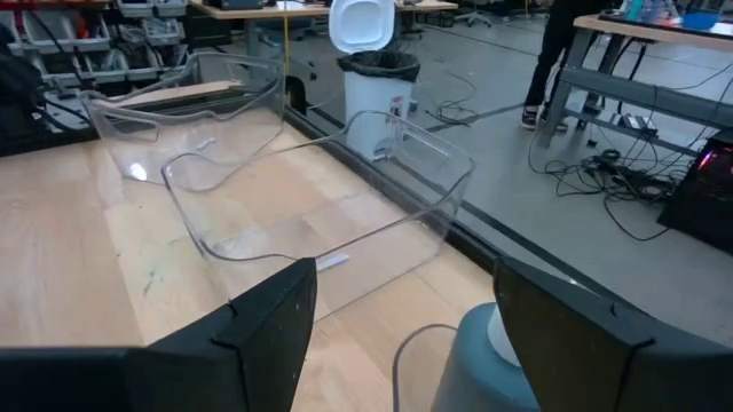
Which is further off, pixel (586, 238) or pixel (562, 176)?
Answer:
Pixel (562, 176) is the more distant one.
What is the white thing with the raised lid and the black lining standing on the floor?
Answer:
It's a trash can with a black bag in it.
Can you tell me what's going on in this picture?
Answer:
A black gripper is over a light wooden tabletop with clear plastic bins on it, in a workshop-like room with cables on the floor and a person standing in the background.
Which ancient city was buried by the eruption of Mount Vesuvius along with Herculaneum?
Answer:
Pompeii
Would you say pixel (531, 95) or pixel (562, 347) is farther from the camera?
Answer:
Pixel (531, 95) is the farther one.
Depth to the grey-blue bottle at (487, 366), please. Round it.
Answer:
About 14 centimeters from the camera.
